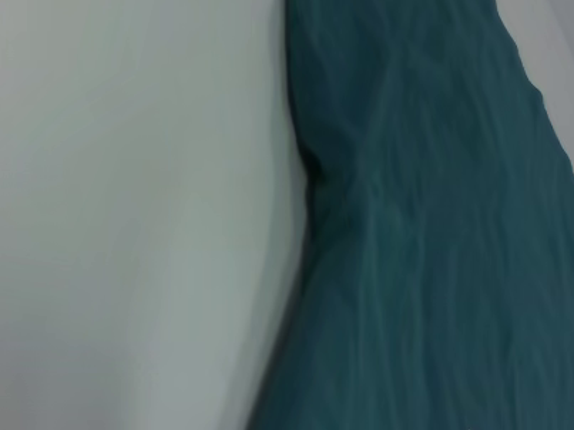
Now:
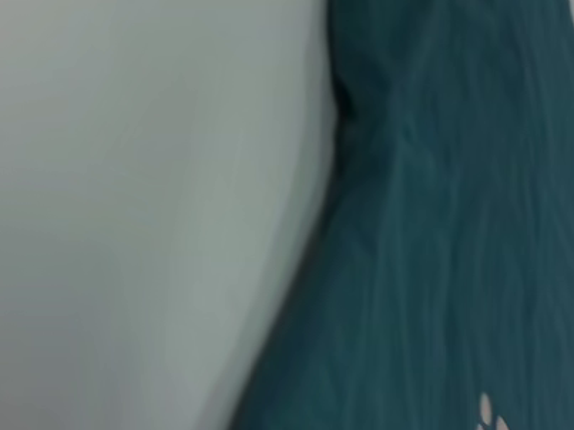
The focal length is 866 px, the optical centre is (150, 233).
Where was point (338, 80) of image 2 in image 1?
[305, 148]
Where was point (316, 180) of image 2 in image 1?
[293, 243]
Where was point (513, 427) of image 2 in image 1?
out of view
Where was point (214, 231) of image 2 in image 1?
[203, 300]
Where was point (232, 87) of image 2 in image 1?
[209, 166]
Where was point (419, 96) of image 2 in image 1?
[381, 154]
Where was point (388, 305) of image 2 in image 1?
[370, 355]
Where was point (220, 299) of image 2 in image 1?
[214, 364]
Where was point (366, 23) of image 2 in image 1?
[326, 93]
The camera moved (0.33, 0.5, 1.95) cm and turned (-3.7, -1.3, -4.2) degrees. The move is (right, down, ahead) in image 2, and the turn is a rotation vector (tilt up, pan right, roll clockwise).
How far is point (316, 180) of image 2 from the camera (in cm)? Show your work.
Same point in image 1: (293, 243)
Lens distortion: small
Without the rotation = (293, 243) rotated by (3.7, 1.3, 4.2) degrees = (314, 198)
Parallax in y = 198 − 180 = 18 px
Pixels from centre = 198 − 233 = -35 px
Depth = (focal length × move down − pixels from centre × move ahead) / parallax = (866 × 0.5 − (-35) × 1.95) / 18 = (433 − (-68.25)) / 18 = 501.25 / 18 = 27.8 cm
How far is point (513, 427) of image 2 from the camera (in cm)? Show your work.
Same point in image 1: out of view, so can't triangulate
Depth by eye ≈ 39.8 cm
